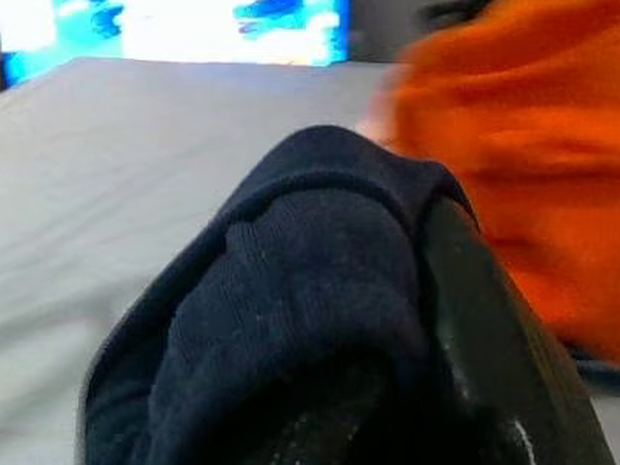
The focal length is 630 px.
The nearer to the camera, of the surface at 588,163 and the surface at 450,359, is the surface at 450,359.
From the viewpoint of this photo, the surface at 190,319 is 3 inches away.
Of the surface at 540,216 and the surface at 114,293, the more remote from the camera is the surface at 114,293.
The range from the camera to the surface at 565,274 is 9 inches.
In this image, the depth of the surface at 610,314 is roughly 9 inches.
